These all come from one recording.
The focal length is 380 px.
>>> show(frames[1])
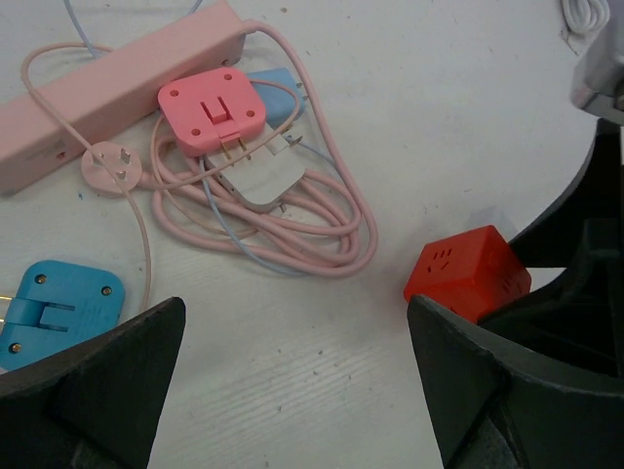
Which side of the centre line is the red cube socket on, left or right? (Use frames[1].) right
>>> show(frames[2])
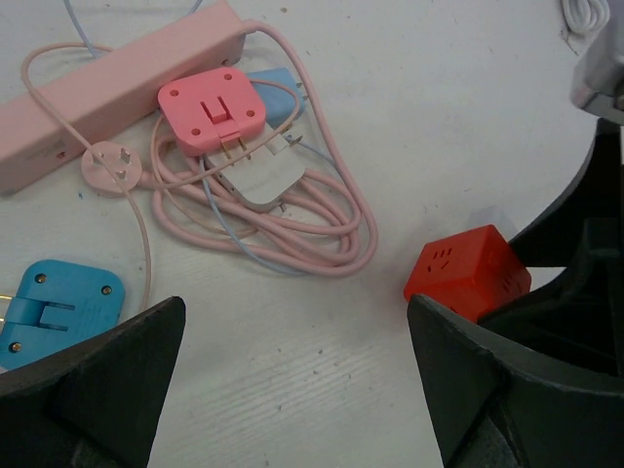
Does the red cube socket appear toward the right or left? right
